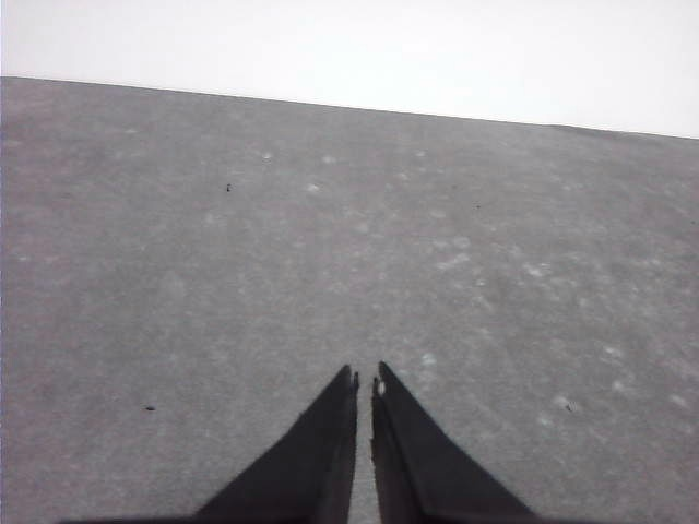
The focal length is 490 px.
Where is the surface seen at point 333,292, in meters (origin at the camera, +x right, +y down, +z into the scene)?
(-0.021, 0.021, 0.343)

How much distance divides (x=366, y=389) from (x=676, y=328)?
0.326 m

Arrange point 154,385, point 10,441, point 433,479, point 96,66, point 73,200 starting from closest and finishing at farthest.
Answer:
point 433,479 → point 10,441 → point 154,385 → point 73,200 → point 96,66

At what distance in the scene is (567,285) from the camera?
386mm

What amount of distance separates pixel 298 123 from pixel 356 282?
339mm

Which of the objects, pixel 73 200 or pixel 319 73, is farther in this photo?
pixel 319 73

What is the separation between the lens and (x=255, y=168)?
49.6 centimetres

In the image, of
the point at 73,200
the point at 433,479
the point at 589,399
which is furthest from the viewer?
the point at 73,200

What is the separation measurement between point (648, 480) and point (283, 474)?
0.239 m

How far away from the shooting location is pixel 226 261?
0.357 meters

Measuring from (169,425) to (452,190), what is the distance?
1.183 ft

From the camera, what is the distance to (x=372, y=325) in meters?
0.317

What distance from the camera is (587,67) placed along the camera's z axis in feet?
2.256

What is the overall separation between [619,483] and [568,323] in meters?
0.122

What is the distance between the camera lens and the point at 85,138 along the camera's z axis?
19.93 inches

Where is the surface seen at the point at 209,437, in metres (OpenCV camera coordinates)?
(-0.073, 0.083, 0.236)

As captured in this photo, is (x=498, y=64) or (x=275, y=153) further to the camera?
(x=498, y=64)

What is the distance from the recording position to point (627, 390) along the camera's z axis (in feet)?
0.976

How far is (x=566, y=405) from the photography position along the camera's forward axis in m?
0.281

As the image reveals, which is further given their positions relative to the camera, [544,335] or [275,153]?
[275,153]

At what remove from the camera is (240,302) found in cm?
32.0

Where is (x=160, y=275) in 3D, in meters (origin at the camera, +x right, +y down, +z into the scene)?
(-0.136, 0.010, 0.334)

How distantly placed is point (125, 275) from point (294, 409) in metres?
0.157
